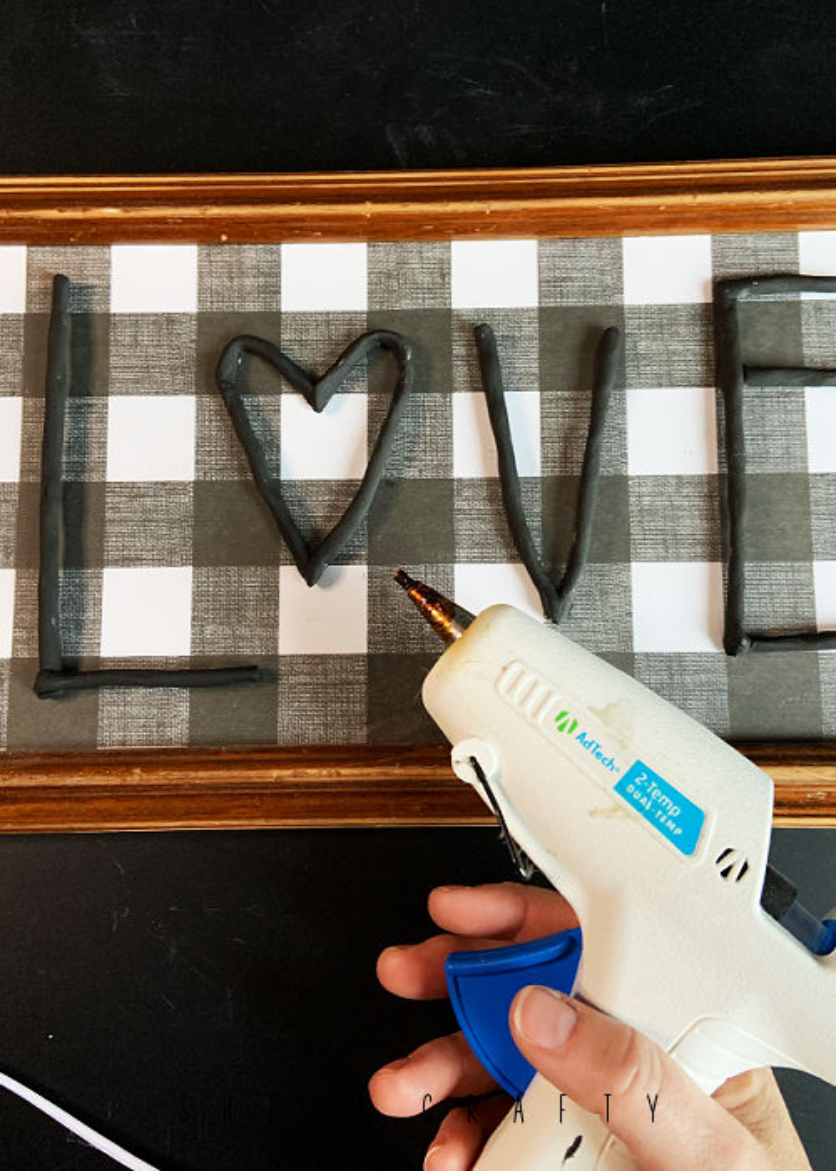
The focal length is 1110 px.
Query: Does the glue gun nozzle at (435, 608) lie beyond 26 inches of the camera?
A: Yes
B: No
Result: B
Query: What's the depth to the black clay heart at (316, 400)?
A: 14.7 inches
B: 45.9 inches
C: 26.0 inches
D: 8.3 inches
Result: A
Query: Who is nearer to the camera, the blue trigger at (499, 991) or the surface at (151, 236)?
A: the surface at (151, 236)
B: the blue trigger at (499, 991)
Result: B
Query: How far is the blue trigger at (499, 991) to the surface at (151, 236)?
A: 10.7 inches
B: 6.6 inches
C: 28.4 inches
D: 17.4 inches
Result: A
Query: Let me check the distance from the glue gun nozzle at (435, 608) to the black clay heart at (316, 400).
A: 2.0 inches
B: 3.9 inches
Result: B
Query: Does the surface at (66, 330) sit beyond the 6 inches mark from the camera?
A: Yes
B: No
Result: A
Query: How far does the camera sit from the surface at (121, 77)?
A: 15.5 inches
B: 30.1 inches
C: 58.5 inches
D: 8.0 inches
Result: A
